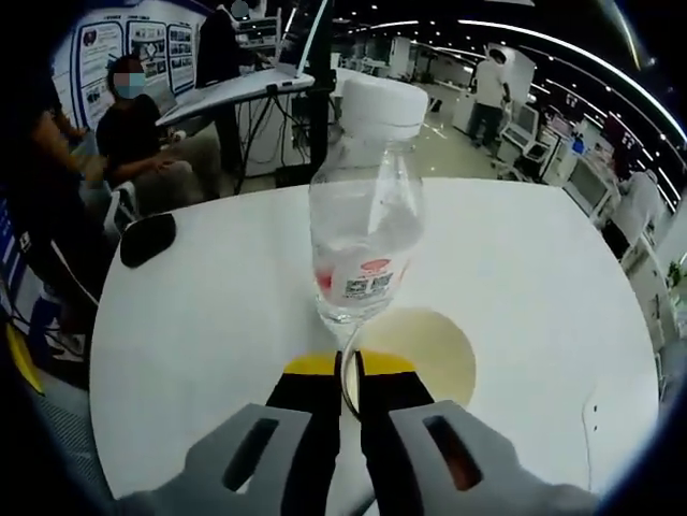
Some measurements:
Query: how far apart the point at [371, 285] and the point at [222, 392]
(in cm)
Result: 15.0 centimeters
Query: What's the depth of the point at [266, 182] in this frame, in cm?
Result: 160.4 centimeters
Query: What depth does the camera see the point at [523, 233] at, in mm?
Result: 303 millimeters
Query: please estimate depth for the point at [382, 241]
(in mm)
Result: 98 millimeters
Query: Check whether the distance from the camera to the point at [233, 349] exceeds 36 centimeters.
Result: no
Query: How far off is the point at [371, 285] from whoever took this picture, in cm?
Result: 11.6 centimeters
